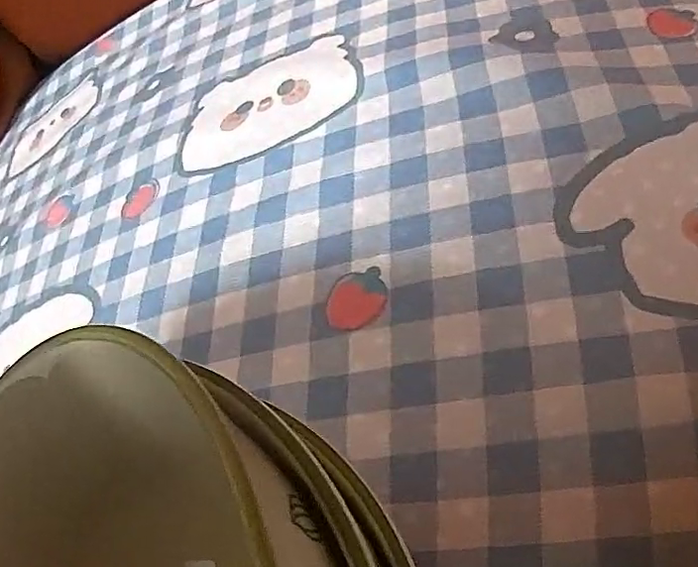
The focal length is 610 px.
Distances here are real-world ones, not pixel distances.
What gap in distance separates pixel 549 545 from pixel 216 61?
314mm

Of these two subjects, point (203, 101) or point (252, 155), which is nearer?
point (252, 155)

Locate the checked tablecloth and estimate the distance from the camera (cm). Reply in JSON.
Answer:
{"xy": [467, 130], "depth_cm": 22.7}

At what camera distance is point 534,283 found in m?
0.182

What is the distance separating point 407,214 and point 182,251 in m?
0.104

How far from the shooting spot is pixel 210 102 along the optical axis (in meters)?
0.321

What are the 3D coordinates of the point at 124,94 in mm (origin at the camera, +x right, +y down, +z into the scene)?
(-148, -136, 385)

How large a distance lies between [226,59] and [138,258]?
138 millimetres

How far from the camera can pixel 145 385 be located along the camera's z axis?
10.7 centimetres

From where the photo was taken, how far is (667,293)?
162mm

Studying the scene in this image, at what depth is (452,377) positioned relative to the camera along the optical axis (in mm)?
177

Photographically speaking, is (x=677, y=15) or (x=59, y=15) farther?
(x=59, y=15)

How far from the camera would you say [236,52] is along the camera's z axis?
0.339 meters

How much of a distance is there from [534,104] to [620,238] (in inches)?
2.75

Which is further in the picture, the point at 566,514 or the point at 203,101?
the point at 203,101

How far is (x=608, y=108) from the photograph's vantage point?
0.205m

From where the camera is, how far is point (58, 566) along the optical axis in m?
0.120

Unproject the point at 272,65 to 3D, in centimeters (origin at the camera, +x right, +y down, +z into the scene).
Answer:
(-4.0, -11.8, 31.1)
